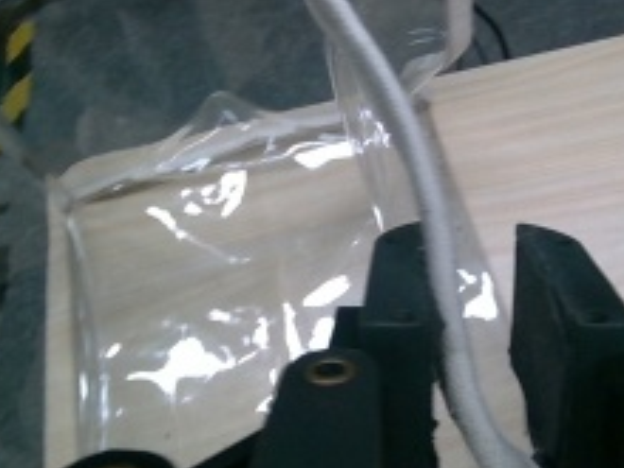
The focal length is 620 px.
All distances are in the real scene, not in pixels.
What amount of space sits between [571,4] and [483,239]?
110.6 cm

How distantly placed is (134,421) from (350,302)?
0.356ft

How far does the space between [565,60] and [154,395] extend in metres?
0.282

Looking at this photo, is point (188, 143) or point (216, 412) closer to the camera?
point (216, 412)

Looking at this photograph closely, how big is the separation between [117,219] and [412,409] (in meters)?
0.289

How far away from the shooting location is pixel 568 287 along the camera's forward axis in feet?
0.265

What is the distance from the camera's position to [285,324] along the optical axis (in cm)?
29.7

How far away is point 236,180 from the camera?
34.2 centimetres

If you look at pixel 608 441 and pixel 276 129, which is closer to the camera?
pixel 608 441

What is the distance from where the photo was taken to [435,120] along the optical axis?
0.337m

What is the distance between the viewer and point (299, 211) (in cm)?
32.5

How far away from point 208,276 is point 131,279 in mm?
39

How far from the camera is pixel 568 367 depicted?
73mm

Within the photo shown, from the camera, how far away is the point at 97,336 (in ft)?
1.028

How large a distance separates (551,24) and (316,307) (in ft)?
3.613

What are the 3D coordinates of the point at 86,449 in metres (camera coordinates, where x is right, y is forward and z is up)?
(-0.097, 0.288, -0.095)

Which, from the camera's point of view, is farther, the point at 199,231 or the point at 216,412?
the point at 199,231

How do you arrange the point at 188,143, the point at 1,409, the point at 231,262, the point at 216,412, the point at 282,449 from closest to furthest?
the point at 282,449
the point at 216,412
the point at 231,262
the point at 188,143
the point at 1,409

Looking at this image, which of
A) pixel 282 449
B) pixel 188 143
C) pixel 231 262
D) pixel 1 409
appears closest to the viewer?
pixel 282 449

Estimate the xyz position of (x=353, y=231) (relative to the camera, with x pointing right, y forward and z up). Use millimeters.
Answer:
(22, 314, 1)

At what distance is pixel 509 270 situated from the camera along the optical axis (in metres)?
0.287

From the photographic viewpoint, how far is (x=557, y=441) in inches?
3.02

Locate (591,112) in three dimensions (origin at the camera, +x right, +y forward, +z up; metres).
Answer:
(0.154, 0.320, 0.068)
